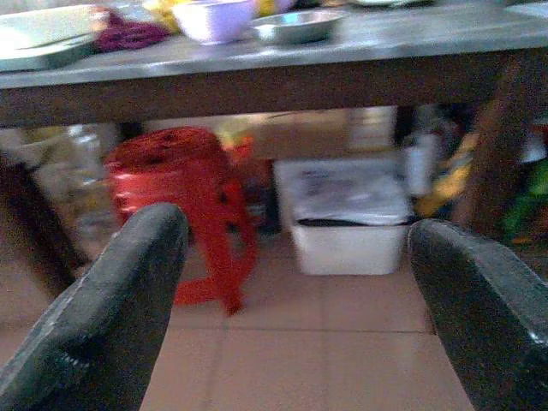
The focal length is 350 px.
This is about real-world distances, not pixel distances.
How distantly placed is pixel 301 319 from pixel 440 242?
36.14 inches

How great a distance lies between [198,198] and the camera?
82.0cm

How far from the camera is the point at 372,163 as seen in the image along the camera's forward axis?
40.60 inches

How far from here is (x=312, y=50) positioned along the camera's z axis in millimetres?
481

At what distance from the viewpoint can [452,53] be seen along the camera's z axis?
47.3cm

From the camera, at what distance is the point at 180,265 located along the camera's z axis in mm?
95

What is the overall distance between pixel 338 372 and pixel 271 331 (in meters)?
0.20

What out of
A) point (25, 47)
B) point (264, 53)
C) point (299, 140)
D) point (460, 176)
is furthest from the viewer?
point (299, 140)

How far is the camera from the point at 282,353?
88.0cm

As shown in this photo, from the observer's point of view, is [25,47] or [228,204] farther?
[228,204]

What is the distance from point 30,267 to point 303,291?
729mm

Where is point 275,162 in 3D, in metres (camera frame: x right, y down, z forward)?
(0.000, -0.135, 1.096)

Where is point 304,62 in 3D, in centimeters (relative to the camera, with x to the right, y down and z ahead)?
(4.1, -20.1, 49.0)

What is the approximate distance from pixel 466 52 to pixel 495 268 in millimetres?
516

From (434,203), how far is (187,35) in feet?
2.51

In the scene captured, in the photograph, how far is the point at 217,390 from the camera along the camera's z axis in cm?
82.3

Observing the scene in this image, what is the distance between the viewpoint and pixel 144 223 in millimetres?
83

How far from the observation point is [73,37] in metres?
0.69

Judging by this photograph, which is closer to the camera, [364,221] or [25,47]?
[25,47]

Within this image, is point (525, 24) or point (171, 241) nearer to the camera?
point (171, 241)

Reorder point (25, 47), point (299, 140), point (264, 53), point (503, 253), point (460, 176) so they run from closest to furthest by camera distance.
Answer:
1. point (503, 253)
2. point (264, 53)
3. point (25, 47)
4. point (460, 176)
5. point (299, 140)

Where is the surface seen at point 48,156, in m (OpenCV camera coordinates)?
(-0.744, -0.160, 1.133)

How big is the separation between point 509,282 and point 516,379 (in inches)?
0.66
